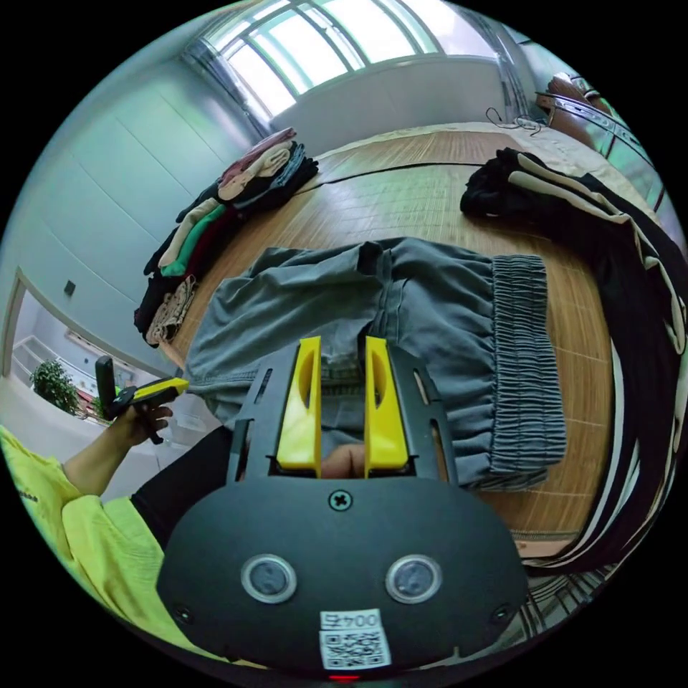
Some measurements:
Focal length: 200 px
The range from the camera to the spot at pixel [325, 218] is 19 inches.
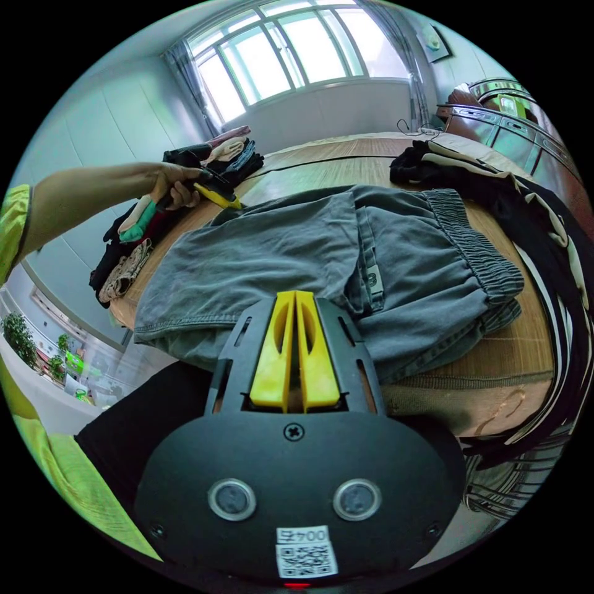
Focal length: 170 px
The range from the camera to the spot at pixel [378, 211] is 8 inches.
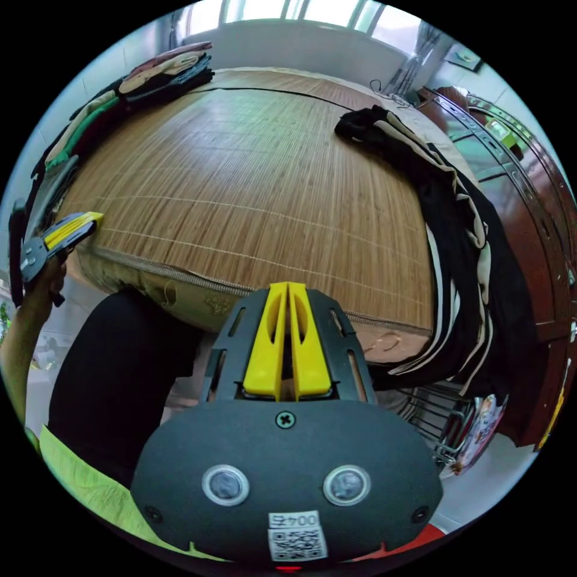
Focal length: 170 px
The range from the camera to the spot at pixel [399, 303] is 9 inches.
